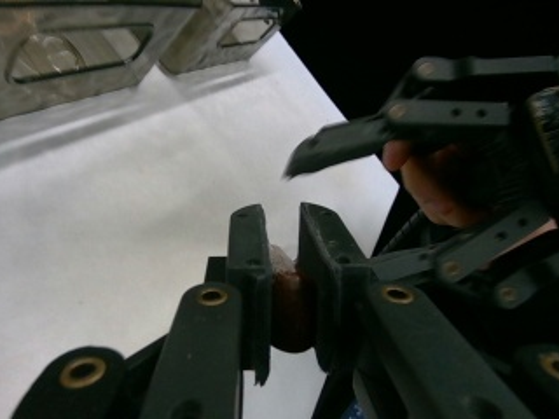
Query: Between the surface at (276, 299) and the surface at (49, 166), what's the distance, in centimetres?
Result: 15.9 cm
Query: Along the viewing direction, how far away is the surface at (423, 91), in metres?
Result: 0.162 m
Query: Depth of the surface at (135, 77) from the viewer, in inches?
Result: 9.7 in
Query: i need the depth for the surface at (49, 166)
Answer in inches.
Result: 7.4 in
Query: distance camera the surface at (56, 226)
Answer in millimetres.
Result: 176 mm
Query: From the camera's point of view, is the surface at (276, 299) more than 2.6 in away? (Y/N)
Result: Y
